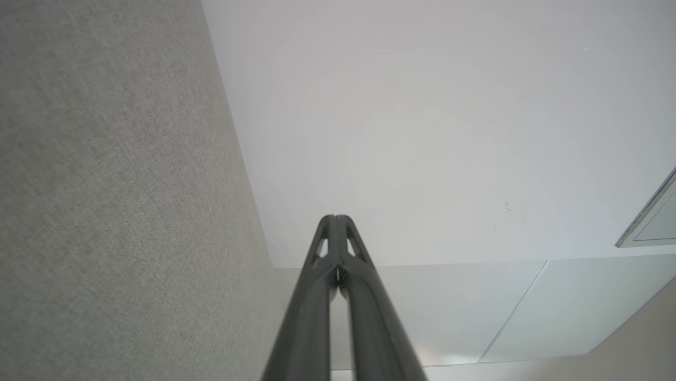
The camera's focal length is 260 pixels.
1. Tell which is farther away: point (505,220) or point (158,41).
Point (505,220).
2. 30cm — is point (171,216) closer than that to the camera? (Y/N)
Y.
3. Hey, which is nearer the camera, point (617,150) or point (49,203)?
Point (49,203).
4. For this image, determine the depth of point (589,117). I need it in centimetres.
49.3cm.
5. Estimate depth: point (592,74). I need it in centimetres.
44.8cm.
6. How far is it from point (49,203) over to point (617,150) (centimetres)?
86.2cm.
